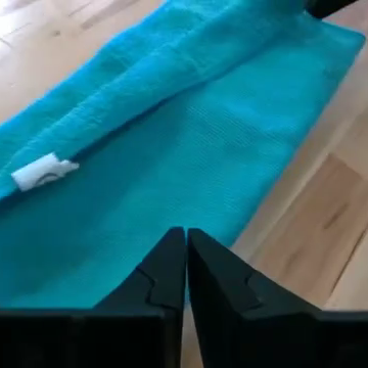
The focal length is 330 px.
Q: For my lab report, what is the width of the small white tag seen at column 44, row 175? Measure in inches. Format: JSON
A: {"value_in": 0.5}
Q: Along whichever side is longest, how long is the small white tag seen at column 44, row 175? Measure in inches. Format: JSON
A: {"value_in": 1.1}
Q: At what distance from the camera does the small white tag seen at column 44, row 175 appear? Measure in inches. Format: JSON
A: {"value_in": 6.3}
